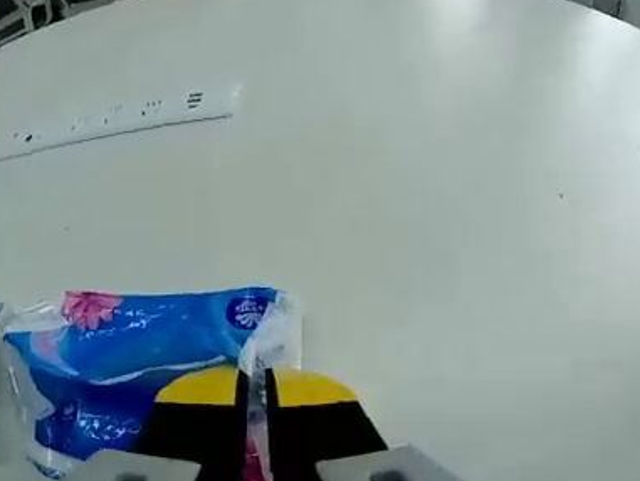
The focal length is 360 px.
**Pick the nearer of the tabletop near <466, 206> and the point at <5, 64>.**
The tabletop near <466, 206>.

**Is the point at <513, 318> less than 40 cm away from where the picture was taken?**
Yep.

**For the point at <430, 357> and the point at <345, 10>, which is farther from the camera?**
The point at <345, 10>.

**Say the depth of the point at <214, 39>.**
Approximately 38.4 cm.

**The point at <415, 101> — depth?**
Approximately 28.9 cm.

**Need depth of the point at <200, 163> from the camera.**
Approximately 24.2 cm.

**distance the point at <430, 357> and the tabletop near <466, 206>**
Approximately 10.4 cm.

